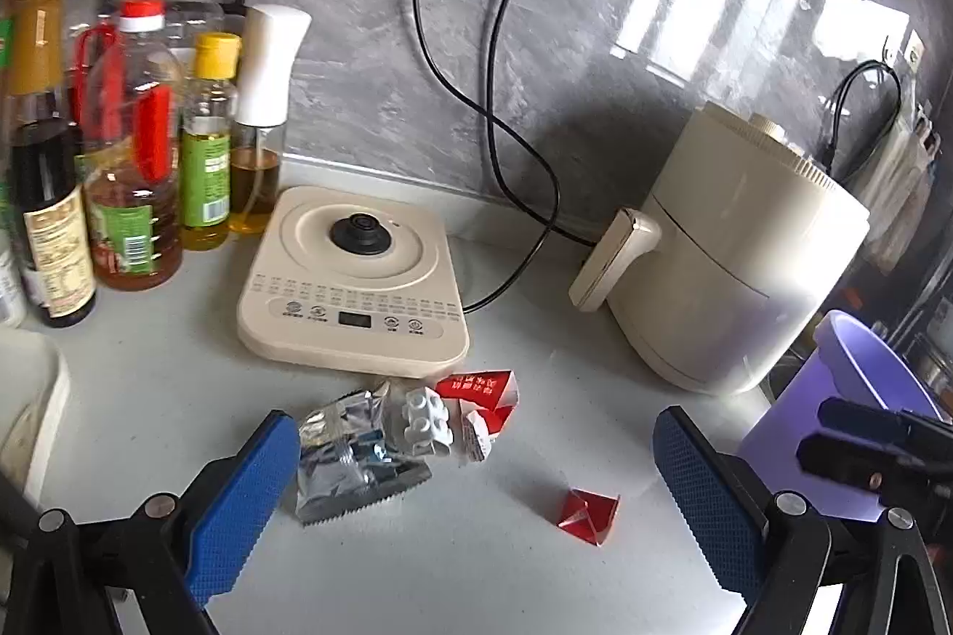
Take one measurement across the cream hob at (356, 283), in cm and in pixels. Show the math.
True span ≈ 16.9 cm
Edge pixels: (250, 266), (460, 301)
Apparent span = √((460 − 250)² + (301 − 266)²) = 213 px
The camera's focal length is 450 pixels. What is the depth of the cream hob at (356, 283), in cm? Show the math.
Depth = focal length × true span ÷ apparent span = 450 × 16.9 ÷ 213 = 35.7 cm
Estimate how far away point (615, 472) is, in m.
0.30
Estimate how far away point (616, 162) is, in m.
0.49
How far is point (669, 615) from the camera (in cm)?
21.3
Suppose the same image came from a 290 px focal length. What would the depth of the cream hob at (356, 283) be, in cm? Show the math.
Depth = focal length × true span ÷ apparent span = 290 × 16.9 ÷ 213 = 23.0 cm
